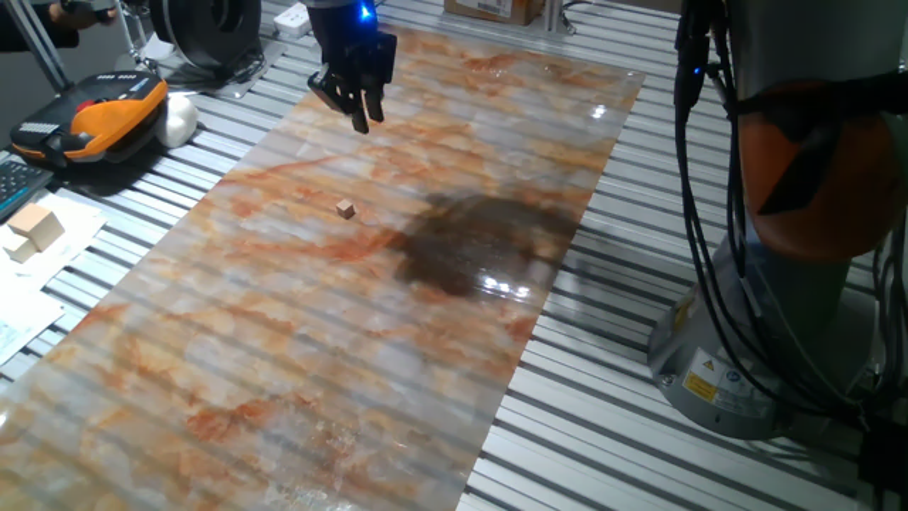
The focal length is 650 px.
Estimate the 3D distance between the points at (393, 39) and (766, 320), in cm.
52.8
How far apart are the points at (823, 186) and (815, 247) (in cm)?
5.1
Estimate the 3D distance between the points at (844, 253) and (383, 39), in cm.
55.2
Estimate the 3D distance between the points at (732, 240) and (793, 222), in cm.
19.1
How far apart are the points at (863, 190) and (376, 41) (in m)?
0.54
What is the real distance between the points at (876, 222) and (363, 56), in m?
0.55
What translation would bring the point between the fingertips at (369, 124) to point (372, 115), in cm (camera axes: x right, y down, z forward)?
0.3, -1.2, 0.7
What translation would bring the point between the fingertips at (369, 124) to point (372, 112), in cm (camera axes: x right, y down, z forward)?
0.3, -1.5, 0.3
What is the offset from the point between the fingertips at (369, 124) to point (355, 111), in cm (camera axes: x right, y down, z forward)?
-1.2, -0.7, -4.1
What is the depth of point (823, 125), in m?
0.47
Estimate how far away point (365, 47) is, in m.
0.77
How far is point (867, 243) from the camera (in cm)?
48.8
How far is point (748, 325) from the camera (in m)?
0.67
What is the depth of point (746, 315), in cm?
66.4
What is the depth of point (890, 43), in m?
0.44
